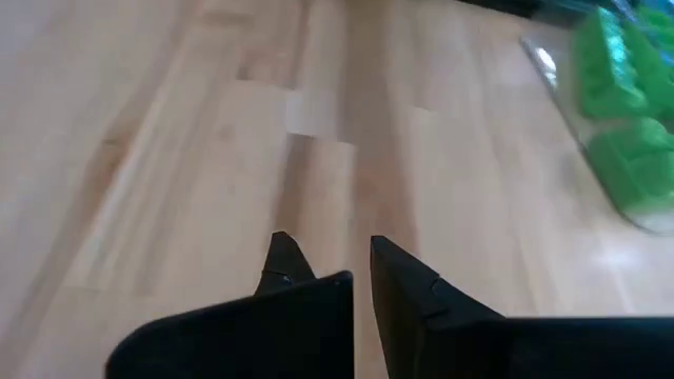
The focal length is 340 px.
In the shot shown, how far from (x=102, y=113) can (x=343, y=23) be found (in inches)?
8.14

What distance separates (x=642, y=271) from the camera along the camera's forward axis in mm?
232

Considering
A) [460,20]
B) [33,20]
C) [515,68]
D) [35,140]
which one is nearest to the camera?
[35,140]

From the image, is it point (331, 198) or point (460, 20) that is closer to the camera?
point (331, 198)

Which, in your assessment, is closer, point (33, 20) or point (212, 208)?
point (212, 208)

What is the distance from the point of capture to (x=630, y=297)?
0.22 metres

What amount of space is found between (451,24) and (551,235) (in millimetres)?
232

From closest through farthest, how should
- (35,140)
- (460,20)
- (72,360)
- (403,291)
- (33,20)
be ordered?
(403,291)
(72,360)
(35,140)
(33,20)
(460,20)

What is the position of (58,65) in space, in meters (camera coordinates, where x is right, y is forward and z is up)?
(-0.185, 0.219, 0.081)

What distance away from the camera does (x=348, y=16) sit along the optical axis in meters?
0.32

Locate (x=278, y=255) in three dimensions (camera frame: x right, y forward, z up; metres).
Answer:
(-0.016, 0.085, -0.016)

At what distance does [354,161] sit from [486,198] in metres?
0.10

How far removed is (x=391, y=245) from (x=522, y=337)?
0.06m

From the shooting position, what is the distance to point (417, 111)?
0.27 meters

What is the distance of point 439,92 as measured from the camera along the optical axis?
0.29 m

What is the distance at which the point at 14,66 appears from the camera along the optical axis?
212mm

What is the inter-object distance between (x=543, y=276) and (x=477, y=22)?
10.82 inches

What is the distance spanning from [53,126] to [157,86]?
6.3cm

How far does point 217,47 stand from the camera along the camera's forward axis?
258 mm

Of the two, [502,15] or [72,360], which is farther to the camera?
[502,15]

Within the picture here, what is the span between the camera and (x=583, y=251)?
0.754ft

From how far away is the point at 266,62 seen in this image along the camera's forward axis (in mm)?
261

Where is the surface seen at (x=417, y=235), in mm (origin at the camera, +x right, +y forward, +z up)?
(45, 210, -27)
